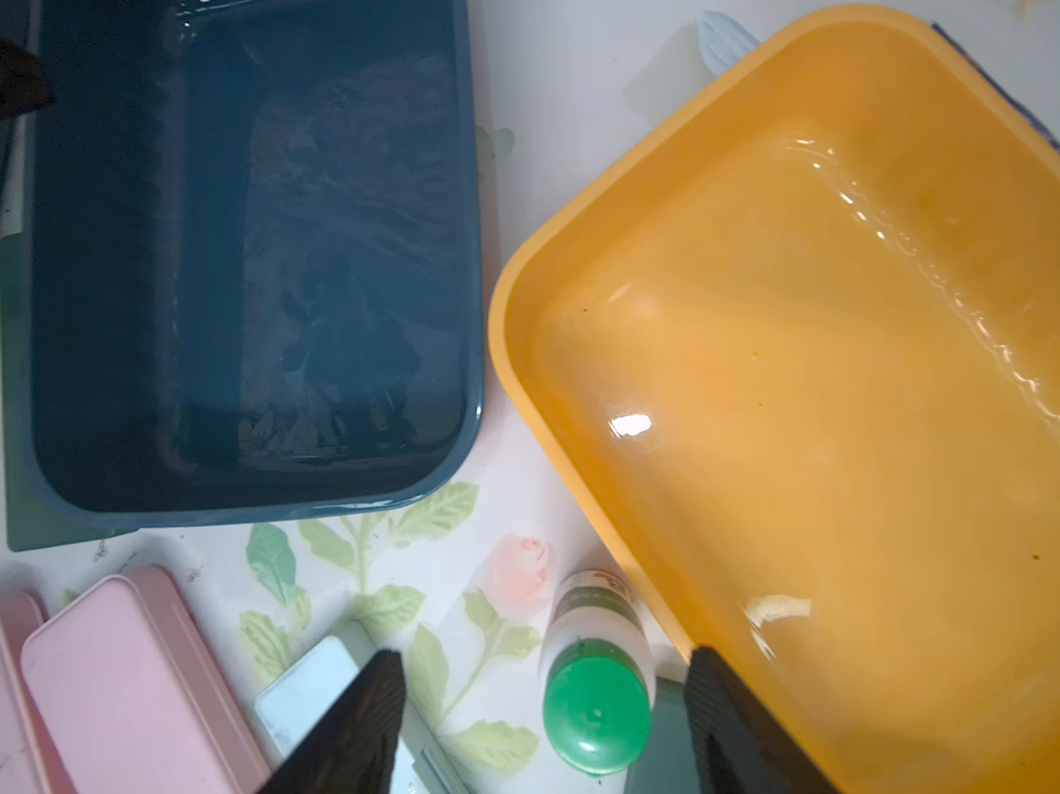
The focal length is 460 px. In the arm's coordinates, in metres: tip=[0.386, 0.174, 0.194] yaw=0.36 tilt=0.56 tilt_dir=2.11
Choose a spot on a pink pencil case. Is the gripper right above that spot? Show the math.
Pink pencil case: at (144, 721)
Going straight down, the gripper lands at: (579, 520)
Gap right in the picture ≈ -0.248 m
Gap up in the picture ≈ -0.109 m
Picture right, in the arm's axes = (cos(yaw), sin(yaw)) = (cos(0.36), sin(0.36)) = (0.936, 0.352)
Picture up, in the arm's axes = (-sin(yaw), cos(yaw)) = (-0.352, 0.936)
Move = gap right × picture right + gap up × picture up = -0.248 × (0.936, 0.352) + (-0.109) × (-0.352, 0.936) = (-0.194, -0.189) m
Goal = tip + move = (0.386, 0.174) + (-0.194, -0.189) = (0.192, -0.015) m
Distance to move = √((-0.194)² + (-0.189)²) = 0.271 m
Lined up (within 0.02 m)? 0.271 ≥ 0.02, so no
